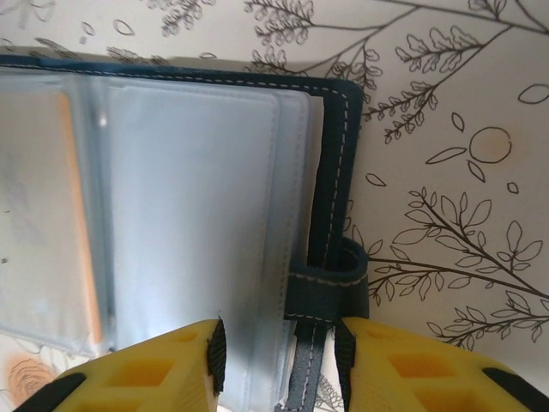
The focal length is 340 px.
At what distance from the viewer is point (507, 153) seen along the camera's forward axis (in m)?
0.079

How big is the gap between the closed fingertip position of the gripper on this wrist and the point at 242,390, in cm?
3.1

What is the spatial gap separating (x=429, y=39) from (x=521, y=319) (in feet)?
0.246

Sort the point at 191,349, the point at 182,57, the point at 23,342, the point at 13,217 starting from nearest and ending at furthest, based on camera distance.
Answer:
the point at 191,349
the point at 182,57
the point at 13,217
the point at 23,342

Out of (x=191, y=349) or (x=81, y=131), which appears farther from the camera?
(x=81, y=131)

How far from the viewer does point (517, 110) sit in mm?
77

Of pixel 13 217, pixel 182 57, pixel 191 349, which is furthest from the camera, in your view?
pixel 13 217

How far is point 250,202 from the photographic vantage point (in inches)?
3.55

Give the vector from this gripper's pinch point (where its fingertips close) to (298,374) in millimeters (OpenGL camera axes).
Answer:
(5, -18, -12)

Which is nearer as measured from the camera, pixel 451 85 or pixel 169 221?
pixel 451 85

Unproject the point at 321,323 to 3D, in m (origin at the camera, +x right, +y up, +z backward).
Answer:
(0.012, -0.033, -0.093)

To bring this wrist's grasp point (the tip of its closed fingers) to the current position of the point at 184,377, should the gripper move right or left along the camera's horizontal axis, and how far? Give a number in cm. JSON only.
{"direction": "left", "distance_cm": 1.8}

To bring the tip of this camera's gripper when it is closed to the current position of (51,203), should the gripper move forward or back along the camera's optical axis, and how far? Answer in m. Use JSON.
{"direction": "forward", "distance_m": 0.019}

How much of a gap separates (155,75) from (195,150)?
26mm

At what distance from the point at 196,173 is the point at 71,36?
0.208 ft

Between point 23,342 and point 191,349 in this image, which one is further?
point 23,342

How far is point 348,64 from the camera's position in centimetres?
8.5

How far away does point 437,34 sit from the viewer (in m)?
0.078

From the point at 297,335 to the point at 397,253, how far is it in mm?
38

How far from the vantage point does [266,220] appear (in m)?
0.090

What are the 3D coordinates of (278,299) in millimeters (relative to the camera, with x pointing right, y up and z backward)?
(0, -26, -94)

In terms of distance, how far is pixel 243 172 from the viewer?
0.089 metres

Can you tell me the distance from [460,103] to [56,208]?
0.410 ft

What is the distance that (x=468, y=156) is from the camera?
0.082 meters

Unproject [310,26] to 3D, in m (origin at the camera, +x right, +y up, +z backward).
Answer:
(0.008, 0.046, -0.085)

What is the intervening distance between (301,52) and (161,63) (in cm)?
4.2

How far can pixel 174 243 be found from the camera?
10.1cm
